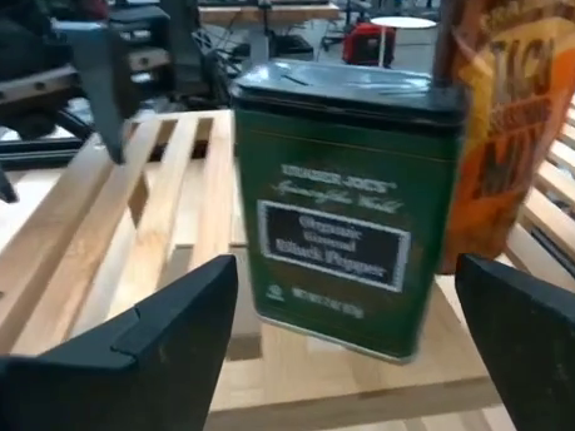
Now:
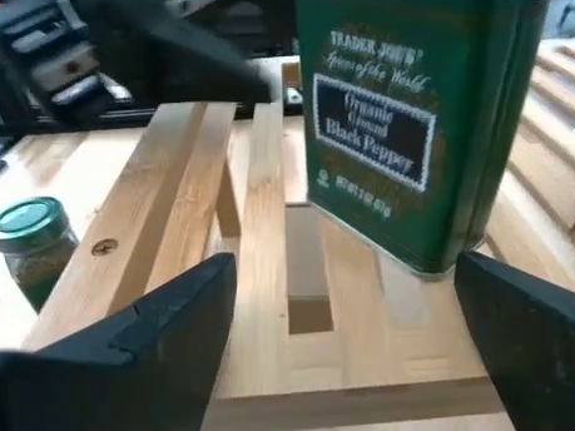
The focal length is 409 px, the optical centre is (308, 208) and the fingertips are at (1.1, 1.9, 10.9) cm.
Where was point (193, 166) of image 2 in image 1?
[90, 219]
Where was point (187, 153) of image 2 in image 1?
[88, 207]
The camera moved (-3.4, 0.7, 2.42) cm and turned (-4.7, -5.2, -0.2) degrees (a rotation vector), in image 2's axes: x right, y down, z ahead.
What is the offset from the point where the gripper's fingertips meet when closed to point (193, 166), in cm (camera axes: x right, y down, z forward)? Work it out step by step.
Match in image 1: (90, 219)
Lens distortion: small
With the camera's turn undone = (90, 219) rotated by (4.7, 5.2, 0.2) degrees = (135, 185)
Disparity in x = 135 − 193 = -58 px
Pixels from centre = 135 − 308 = -173 px
Depth = (focal length × move right − pixels from centre × move ahead) / disparity = (409 × (-3.4) − (-173) × 2.42) / (-58) = (-1390.6 − (-418.66)) / (-58) = -971.94 / (-58) = 16.8 cm
Right of the camera = (x − centre x) × depth / focal length = (193 − 308) × 16.8 / 409 = -4.7 cm
Down from the camera = (y − centre y) × depth / focal length = (166 − 208) × 16.8 / 409 = -1.7 cm
Offset = (right, down, depth) − fingertips = (-4.7, -1.7, 16.8) − (1.1, 1.9, 10.9) = (-5.8, -3.6, 5.9) cm
If I closed now, would that point be between the fingertips? no
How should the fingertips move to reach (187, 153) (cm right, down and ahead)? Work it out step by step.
Match in image 1: (88, 207)
Lens distortion: small
With the camera's turn undone = (88, 207) rotated by (4.7, 5.2, 0.2) degrees = (133, 173)
Disparity in x = 133 − 187 = -54 px
Pixels from centre = 133 − 308 = -175 px
Depth = (focal length × move right − pixels from centre × move ahead) / disparity = (409 × (-3.4) − (-175) × 2.42) / (-54) = (-1390.6 − (-423.5)) / (-54) = -967.1 / (-54) = 17.9 cm
Right of the camera = (x − centre x) × depth / focal length = (187 − 308) × 17.9 / 409 = -5.3 cm
Down from the camera = (y − centre y) × depth / focal length = (153 − 208) × 17.9 / 409 = -2.4 cm
Offset = (right, down, depth) − fingertips = (-5.3, -2.4, 17.9) − (1.1, 1.9, 10.9) = (-6.4, -4.3, 7.0) cm
If I closed now, would that point be between the fingertips? no
